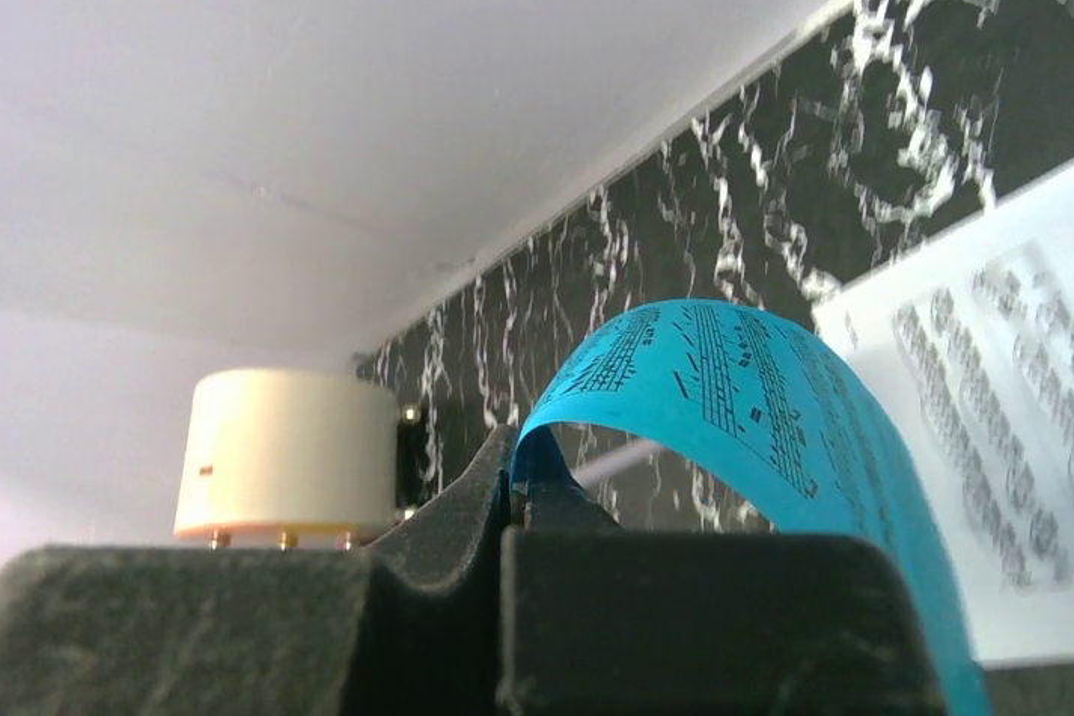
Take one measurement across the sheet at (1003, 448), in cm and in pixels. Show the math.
True span ≈ 22.5 cm
Opposite edges: (1003, 204), (1003, 663)
Apparent span = 663 - 204 = 459 px
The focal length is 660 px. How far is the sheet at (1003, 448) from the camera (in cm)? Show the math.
Depth = focal length × true span / apparent span = 660 × 22.5 / 459 = 32.4 cm
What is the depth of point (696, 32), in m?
0.47
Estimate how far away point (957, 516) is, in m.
0.33
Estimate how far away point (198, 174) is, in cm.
61.2
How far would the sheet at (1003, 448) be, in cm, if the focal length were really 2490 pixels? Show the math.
Depth = focal length × true span / apparent span = 2490 × 22.5 / 459 = 122.1 cm
